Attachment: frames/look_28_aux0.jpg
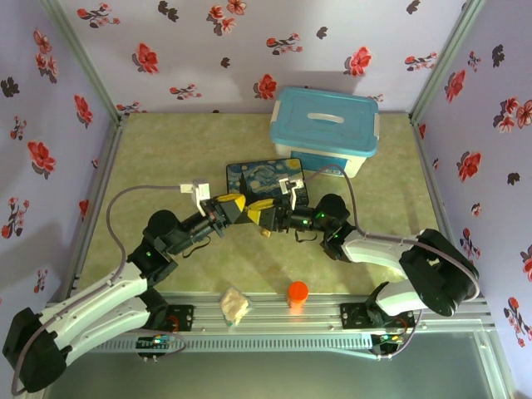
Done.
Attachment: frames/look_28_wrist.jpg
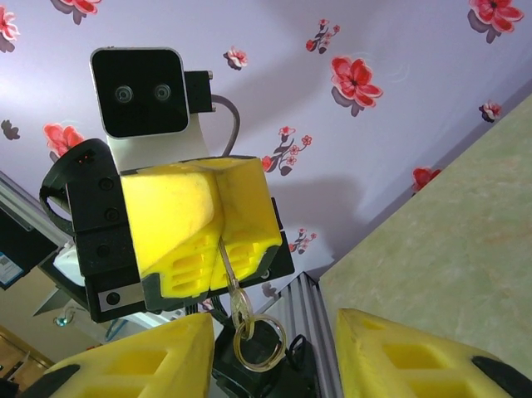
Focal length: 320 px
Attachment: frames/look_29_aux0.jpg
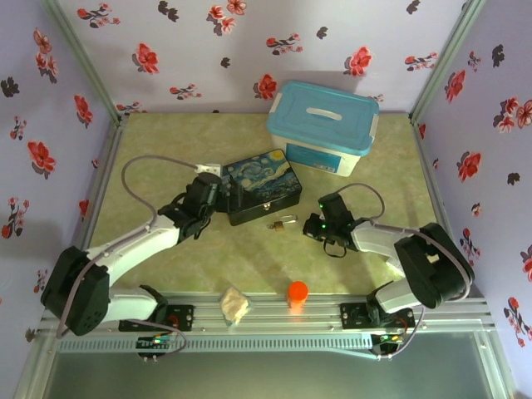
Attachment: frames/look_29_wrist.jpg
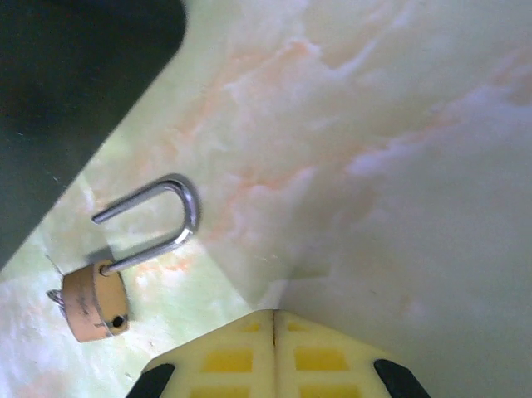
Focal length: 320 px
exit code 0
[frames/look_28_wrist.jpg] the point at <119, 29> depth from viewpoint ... 617 mm
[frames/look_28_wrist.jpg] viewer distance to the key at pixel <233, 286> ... 98 mm
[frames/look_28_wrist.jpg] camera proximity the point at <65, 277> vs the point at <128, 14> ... The point at <65, 277>
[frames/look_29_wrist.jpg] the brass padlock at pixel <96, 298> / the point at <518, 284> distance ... 132 mm
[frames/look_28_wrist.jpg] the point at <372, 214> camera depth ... 692 mm
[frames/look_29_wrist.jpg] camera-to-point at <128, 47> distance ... 94 mm
